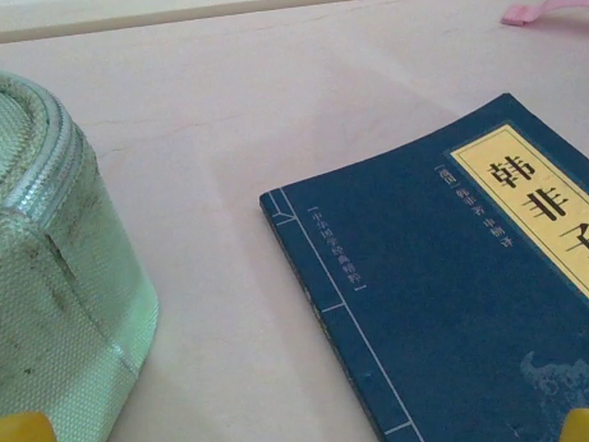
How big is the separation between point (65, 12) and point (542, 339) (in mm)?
414

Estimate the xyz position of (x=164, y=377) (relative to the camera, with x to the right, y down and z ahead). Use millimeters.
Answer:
(-47, 56, 178)

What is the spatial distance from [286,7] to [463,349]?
349 millimetres

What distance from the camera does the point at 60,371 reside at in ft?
0.44

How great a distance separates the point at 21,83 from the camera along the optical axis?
0.482 feet

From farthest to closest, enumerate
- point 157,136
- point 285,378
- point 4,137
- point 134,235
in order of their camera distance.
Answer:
point 157,136
point 134,235
point 285,378
point 4,137

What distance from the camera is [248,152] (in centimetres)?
26.7

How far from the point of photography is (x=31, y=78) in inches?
13.51

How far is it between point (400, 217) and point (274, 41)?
7.74 inches

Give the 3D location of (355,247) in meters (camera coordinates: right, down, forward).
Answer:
(0.025, 0.011, 0.206)

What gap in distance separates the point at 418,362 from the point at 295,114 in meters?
0.17

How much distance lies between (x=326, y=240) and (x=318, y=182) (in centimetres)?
3.8

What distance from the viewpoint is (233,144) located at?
0.27 m

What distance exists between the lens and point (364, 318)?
0.595ft

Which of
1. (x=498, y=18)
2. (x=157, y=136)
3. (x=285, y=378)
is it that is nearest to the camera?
(x=285, y=378)

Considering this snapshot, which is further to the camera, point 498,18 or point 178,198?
point 498,18

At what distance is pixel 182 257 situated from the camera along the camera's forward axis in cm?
21.9

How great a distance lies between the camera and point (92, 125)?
0.972 feet

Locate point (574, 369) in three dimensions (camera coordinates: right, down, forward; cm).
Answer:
(8.9, 4.7, 15.5)

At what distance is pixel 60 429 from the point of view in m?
0.14

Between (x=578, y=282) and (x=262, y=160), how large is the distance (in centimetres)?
15.5

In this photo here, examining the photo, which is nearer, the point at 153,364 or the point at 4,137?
the point at 4,137

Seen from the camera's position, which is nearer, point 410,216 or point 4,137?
point 4,137
